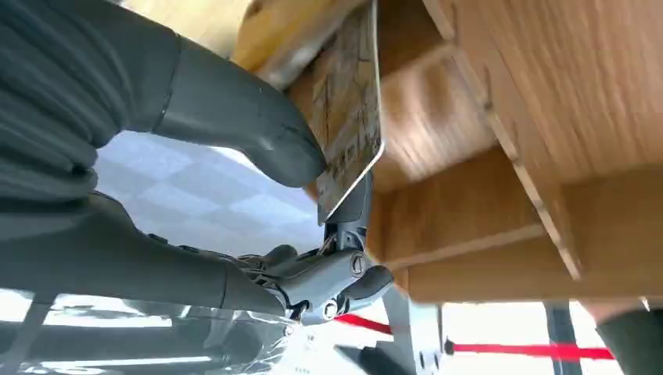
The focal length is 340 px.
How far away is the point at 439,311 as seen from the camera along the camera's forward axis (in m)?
1.422

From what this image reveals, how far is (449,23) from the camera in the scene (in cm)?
9.8

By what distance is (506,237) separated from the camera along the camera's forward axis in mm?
157

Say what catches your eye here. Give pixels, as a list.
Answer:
- card (348, 117)

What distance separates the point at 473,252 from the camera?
205 mm
